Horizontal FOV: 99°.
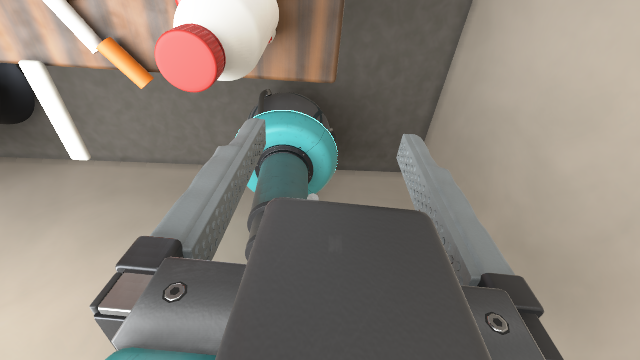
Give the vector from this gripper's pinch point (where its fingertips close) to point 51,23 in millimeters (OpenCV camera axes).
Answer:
(-352, -176, 186)

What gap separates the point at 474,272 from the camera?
0.081m

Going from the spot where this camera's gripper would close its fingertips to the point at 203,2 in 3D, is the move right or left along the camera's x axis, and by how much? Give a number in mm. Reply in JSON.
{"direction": "left", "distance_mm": 76}

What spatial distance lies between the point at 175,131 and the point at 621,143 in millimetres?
1436

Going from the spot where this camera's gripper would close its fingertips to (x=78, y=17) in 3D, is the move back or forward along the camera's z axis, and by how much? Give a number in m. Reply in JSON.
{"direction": "forward", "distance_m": 0.174}

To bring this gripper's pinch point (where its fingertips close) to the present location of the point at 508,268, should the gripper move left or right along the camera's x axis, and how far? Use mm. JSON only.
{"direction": "right", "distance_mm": 49}

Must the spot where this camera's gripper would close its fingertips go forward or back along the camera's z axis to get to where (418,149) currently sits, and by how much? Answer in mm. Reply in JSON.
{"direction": "back", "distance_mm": 22}

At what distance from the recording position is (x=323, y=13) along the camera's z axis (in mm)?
358

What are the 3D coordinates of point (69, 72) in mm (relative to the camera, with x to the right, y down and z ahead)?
(-985, -423, 1082)

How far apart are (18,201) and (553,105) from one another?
1811 mm

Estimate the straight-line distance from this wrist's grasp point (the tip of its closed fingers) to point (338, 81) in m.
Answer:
1.054

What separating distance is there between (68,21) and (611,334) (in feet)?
3.299

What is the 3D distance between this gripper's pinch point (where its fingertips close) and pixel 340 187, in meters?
1.141

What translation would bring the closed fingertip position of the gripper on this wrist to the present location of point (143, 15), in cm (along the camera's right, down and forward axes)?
(-23.3, -18.5, 18.5)

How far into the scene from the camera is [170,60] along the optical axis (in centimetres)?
13.5

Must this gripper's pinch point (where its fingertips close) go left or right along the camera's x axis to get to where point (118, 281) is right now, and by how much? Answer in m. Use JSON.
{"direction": "left", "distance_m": 0.057}

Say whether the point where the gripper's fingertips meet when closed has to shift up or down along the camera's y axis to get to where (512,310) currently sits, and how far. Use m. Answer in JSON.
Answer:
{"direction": "down", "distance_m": 0.053}

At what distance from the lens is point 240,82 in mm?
1131

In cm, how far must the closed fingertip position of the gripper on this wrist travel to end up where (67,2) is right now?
40.7

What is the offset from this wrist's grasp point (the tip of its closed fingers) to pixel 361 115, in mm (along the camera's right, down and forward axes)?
(180, -266, 1075)
